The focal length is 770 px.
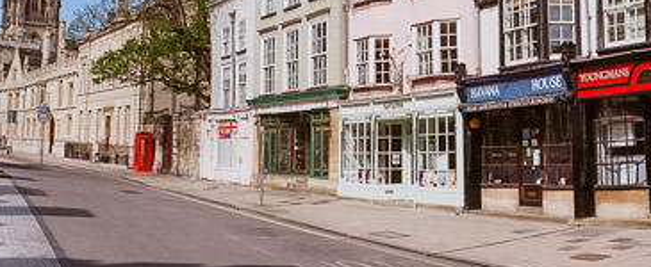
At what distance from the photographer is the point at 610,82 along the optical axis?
1742 centimetres

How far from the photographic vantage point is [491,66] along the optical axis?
21589 mm

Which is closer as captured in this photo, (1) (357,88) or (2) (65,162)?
(1) (357,88)

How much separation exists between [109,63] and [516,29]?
28333mm

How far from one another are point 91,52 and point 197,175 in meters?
30.3

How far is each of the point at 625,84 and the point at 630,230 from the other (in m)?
3.31

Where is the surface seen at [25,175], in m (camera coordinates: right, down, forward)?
(-12.62, 1.66, 35.49)

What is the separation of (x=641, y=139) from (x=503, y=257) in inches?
215

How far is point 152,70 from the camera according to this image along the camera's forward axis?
42.7m

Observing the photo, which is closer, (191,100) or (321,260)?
(321,260)

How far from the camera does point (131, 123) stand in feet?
188

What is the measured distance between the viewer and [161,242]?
586 inches

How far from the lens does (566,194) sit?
61.5 feet

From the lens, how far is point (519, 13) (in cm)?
2021

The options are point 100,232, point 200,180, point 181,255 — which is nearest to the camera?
point 181,255

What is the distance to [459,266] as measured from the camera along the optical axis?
45.4ft

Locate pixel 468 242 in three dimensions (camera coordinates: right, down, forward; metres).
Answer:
(3.03, 2.29, 16.23)

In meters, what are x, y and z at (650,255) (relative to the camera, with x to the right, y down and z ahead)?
(5.83, 2.20, 13.44)

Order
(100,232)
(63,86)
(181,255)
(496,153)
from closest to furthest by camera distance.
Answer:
(181,255) < (100,232) < (496,153) < (63,86)

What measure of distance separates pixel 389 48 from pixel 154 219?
10.2 metres

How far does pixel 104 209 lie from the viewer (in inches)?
822

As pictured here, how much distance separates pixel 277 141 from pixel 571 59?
16850mm
